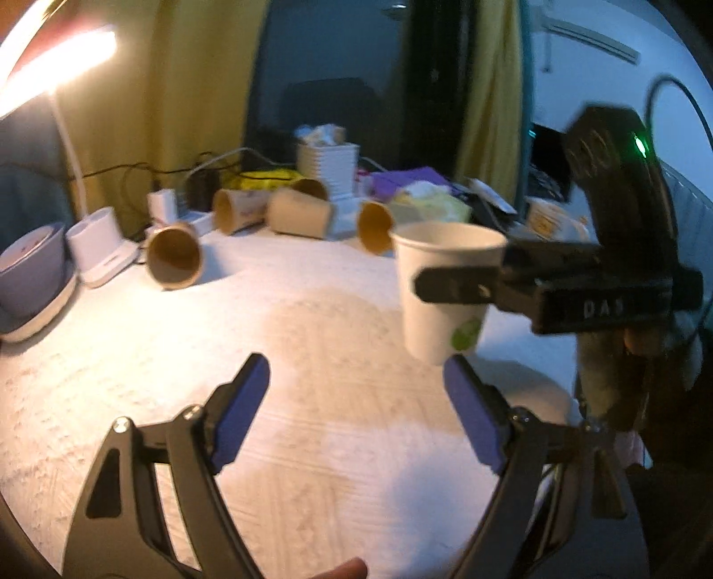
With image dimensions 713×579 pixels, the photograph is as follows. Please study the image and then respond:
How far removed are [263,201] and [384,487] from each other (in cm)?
39.8

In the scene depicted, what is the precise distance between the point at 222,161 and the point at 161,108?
0.499ft

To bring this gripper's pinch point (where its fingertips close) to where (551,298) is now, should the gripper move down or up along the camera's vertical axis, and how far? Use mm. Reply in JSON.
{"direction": "up", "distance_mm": 31}

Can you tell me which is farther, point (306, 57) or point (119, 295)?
point (306, 57)

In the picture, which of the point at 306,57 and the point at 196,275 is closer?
the point at 196,275

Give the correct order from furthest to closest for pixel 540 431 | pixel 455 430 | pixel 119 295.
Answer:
pixel 119 295, pixel 455 430, pixel 540 431

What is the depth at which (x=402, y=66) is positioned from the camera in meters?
0.829

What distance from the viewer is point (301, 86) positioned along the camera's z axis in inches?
20.84

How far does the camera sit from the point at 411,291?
0.152 m

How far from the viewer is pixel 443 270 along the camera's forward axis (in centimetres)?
12.7

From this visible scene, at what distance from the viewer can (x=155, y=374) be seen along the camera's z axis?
0.171 meters

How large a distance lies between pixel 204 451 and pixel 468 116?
119.8 centimetres

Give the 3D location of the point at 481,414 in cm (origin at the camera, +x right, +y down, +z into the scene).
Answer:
(4.3, 4.3, 7.8)

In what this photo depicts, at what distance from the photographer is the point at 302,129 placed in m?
0.479

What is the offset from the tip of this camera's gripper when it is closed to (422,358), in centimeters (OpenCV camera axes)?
(4.3, 1.0, 3.6)

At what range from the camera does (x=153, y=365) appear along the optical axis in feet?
0.582

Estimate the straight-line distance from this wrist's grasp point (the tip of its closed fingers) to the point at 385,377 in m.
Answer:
0.086

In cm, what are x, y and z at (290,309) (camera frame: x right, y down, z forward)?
(-6.2, 2.1, 26.1)

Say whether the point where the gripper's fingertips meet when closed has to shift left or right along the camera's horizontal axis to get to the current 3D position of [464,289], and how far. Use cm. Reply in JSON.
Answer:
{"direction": "right", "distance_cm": 5.1}

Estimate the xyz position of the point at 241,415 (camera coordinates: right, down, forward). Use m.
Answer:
(-0.040, 0.045, 0.084)

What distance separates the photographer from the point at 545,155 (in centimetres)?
127.4

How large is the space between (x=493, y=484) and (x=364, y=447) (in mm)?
94

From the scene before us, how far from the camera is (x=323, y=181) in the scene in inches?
19.57

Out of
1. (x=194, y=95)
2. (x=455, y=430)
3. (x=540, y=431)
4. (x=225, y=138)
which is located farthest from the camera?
(x=225, y=138)

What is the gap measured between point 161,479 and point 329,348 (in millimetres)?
170

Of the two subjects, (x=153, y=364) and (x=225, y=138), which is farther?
(x=225, y=138)

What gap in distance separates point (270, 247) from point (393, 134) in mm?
886
